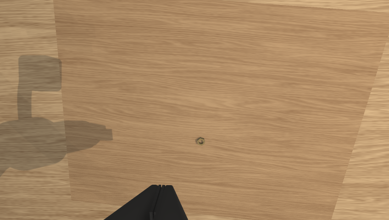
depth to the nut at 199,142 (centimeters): 35
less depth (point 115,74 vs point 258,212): point 115,74
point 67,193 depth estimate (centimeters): 40
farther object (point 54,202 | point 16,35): point 54,202
